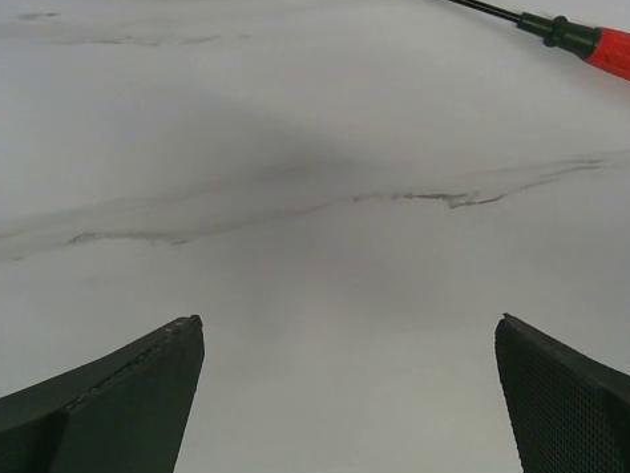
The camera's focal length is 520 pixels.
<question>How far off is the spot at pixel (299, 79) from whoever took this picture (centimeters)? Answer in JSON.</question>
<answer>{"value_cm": 26}</answer>
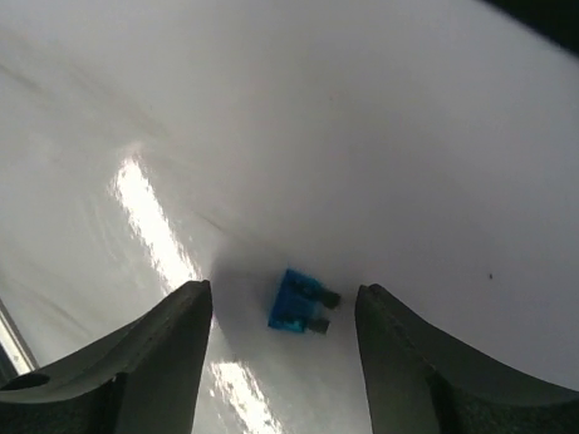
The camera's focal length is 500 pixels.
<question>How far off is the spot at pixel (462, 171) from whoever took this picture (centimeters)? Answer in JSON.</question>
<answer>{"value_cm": 14}</answer>
